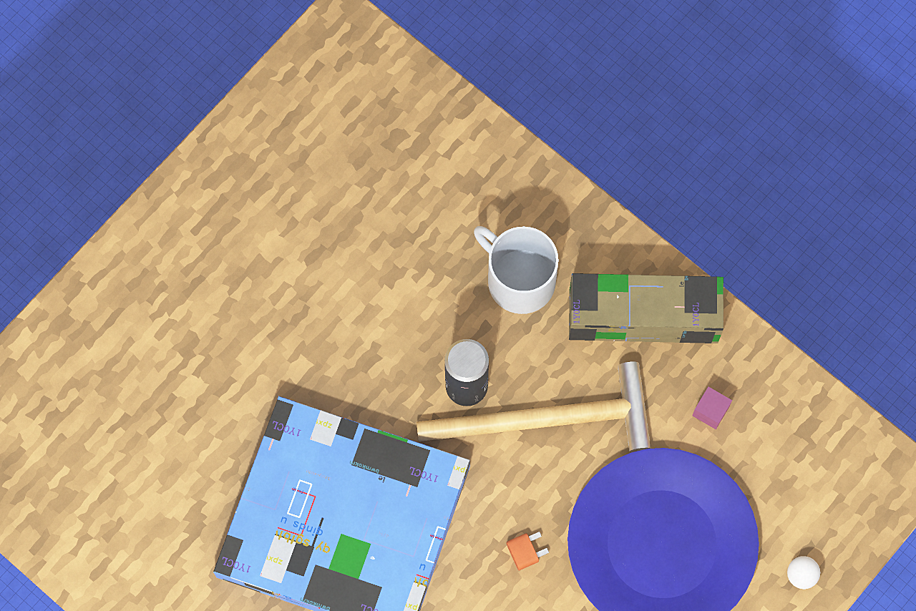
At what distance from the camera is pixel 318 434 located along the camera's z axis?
3.00 m

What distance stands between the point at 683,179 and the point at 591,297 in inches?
40.71

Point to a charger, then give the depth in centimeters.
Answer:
[524,550], 298.1 centimeters

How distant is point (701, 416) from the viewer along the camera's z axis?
3.02 meters

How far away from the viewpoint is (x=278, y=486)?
117.29 inches

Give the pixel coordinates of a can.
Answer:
(466, 372)

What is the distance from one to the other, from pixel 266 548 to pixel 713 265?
124.9cm

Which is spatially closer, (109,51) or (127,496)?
(127,496)

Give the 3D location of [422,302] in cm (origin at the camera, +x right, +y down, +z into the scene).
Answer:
(-4.5, -0.3, 308.7)

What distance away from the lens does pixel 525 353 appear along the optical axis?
306.9 cm

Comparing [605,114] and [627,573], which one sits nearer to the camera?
[627,573]

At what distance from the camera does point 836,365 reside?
3.92 m

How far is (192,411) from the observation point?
3.05m

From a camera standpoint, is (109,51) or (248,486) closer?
(248,486)

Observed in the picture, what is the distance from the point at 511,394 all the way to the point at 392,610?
0.32m

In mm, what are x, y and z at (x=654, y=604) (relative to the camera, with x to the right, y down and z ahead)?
(239, 364, 2975)

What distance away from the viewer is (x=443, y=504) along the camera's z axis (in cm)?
297.2

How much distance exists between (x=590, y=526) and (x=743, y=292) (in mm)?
1044

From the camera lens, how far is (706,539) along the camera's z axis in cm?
299.9
